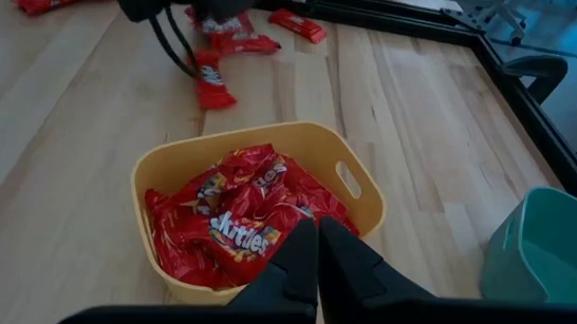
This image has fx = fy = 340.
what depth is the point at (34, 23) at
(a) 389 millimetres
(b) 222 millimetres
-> (a) 389 millimetres
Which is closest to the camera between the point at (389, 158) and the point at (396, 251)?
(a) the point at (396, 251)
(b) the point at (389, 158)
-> (a) the point at (396, 251)
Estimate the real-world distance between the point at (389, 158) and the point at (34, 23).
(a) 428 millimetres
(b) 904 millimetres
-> (a) 428 millimetres
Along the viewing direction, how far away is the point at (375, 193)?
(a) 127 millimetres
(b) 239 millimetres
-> (b) 239 millimetres
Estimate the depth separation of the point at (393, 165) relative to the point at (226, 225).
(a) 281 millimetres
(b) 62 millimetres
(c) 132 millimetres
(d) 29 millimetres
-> (c) 132 millimetres
